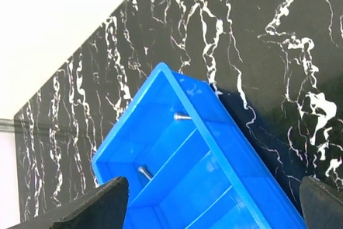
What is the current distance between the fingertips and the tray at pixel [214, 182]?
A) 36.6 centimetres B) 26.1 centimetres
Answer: B) 26.1 centimetres
